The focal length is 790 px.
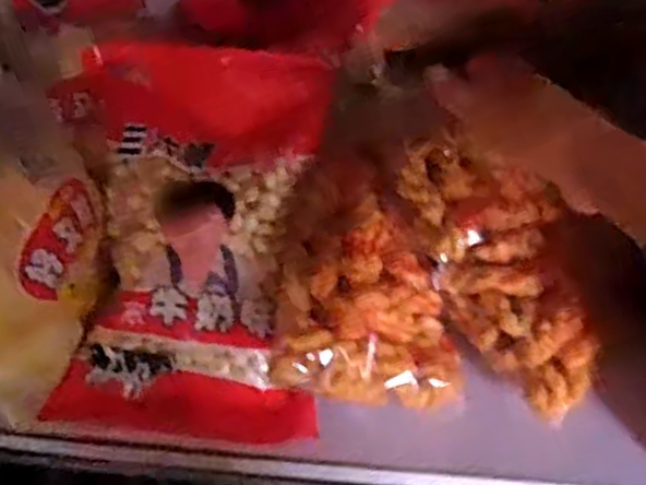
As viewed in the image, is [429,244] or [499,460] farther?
[499,460]

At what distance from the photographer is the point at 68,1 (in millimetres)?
622

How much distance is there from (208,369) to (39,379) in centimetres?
11.3

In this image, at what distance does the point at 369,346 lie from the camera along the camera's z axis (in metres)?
0.49

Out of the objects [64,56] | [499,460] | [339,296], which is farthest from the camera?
[499,460]

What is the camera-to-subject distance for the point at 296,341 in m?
0.48

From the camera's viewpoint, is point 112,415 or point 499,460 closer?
point 112,415

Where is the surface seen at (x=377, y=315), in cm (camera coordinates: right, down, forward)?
(3.4, 4.6, 50.9)

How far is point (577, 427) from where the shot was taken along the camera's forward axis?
680 mm

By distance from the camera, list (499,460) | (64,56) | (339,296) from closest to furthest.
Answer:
(339,296) < (64,56) < (499,460)

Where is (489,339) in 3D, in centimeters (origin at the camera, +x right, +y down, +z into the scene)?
(11.1, 6.4, 53.4)

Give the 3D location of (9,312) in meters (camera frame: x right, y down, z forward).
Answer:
(-0.196, 0.044, 0.489)

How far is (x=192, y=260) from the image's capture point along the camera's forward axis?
0.52 metres

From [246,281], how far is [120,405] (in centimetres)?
12.5

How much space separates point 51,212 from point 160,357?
0.12 m

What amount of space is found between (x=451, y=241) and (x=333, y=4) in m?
0.21

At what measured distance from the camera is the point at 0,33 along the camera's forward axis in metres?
0.59

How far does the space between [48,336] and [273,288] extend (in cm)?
15.0

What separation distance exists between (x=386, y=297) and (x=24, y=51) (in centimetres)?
33.7

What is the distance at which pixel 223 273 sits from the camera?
1.720ft

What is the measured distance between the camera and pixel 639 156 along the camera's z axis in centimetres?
39.1

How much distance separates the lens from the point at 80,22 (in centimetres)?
62.7

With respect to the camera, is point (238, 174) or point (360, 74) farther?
point (360, 74)
